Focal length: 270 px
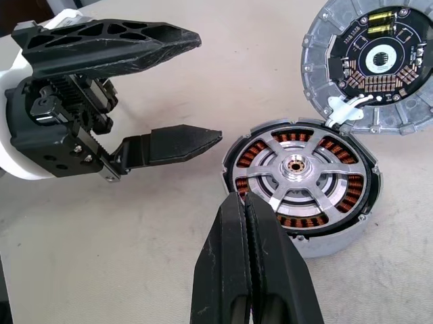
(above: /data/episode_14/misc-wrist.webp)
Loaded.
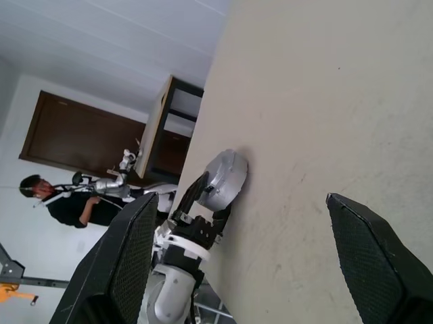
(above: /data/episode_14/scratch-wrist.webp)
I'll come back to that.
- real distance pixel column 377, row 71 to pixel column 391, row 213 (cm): 11.2
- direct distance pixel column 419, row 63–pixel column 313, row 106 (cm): 9.6
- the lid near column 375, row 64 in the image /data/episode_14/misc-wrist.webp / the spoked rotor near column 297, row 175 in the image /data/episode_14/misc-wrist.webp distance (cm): 7.9
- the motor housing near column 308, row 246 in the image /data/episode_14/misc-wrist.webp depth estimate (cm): 14.0
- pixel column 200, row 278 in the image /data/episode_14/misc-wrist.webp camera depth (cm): 6.4
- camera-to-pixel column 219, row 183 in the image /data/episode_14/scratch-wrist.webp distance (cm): 35.5
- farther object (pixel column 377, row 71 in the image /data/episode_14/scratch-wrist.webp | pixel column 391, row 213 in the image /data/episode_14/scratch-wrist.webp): pixel column 377, row 71 in the image /data/episode_14/scratch-wrist.webp
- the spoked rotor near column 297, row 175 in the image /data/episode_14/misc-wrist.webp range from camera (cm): 15.6
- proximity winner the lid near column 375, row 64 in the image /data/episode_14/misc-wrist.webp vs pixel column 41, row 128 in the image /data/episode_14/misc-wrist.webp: pixel column 41, row 128 in the image /data/episode_14/misc-wrist.webp
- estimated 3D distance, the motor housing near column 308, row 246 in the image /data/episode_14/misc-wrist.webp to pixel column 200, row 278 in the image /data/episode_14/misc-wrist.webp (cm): 9.4
